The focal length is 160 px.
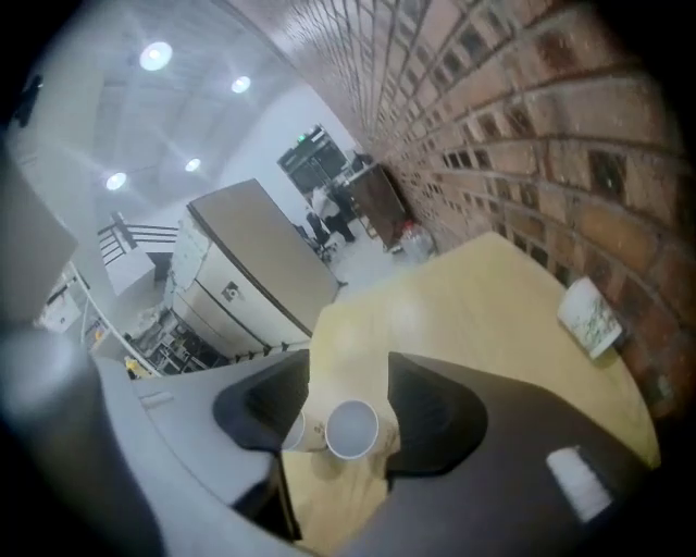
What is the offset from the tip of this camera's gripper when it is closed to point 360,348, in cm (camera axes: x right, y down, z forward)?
(3.6, 12.6, 24.9)

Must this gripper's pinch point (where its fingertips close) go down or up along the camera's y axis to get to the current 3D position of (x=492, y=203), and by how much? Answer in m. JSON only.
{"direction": "up", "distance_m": 0.215}

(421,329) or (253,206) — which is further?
(253,206)

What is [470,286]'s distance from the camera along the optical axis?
0.976ft

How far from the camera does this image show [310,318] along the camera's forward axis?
173.5 centimetres

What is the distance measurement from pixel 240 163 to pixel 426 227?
583.2cm

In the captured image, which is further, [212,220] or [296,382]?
[212,220]

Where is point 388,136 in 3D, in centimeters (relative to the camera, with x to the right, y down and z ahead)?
(24.7, -80.9, 80.9)

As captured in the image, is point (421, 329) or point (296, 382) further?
point (421, 329)

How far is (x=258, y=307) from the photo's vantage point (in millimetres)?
1561

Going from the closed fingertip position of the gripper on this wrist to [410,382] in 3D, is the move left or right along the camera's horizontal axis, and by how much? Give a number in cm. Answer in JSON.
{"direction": "right", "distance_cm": 3.8}

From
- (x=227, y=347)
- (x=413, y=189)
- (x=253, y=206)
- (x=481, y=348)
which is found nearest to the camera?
(x=481, y=348)

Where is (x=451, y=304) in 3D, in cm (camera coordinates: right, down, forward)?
(21.2, 6.8, 29.9)

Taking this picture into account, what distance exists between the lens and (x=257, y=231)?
1525 millimetres

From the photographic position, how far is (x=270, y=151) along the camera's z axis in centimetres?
407.2

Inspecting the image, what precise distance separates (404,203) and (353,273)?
46.91 inches

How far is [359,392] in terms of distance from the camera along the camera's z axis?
0.270m

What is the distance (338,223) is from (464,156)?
326.0 centimetres

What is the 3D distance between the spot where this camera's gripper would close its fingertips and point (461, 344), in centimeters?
24.3

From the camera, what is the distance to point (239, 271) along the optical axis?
1.307 m

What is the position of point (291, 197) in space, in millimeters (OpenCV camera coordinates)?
(-1767, -2331, 4804)

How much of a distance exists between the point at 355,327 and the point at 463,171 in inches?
20.45

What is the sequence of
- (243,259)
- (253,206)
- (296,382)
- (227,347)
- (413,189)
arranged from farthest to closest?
1. (227,347)
2. (253,206)
3. (243,259)
4. (413,189)
5. (296,382)

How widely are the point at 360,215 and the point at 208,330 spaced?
3.466 m

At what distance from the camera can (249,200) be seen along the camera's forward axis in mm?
1540

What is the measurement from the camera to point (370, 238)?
3.106 m

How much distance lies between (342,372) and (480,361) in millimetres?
271
